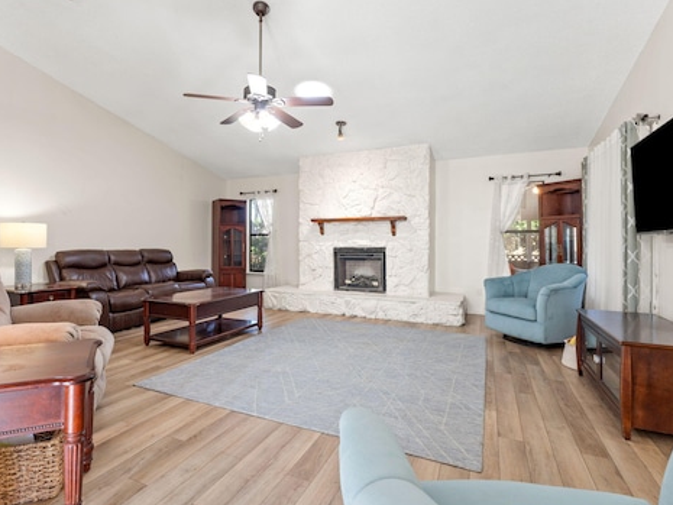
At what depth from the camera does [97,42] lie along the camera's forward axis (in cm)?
368

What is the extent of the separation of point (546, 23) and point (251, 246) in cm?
550

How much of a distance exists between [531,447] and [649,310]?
195 cm

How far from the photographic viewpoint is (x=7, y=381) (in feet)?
3.65

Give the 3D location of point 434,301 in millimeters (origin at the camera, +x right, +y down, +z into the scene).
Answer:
(1269, 652, 5219)

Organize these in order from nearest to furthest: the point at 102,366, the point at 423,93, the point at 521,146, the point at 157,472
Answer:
the point at 157,472 → the point at 102,366 → the point at 423,93 → the point at 521,146

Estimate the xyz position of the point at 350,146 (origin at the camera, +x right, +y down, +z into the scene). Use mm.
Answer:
(184, -1613, 5794)

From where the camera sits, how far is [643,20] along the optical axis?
10.6ft

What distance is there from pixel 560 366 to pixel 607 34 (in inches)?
110

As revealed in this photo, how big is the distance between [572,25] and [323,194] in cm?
369

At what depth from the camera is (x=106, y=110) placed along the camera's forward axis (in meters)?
5.01

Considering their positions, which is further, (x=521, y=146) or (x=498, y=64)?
(x=521, y=146)

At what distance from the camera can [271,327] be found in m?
4.66

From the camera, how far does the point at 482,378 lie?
3.08 meters

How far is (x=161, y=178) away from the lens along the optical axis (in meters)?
5.95

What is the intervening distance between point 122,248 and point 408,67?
4.56 metres

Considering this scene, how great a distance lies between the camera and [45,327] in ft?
5.49

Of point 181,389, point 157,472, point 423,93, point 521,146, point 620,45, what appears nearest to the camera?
point 157,472

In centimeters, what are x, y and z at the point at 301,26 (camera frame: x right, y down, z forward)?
(-33, -202, 333)

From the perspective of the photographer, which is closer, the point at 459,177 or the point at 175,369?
the point at 175,369

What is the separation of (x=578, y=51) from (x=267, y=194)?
5013 millimetres

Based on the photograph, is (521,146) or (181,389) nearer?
(181,389)

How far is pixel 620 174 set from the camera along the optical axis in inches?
146
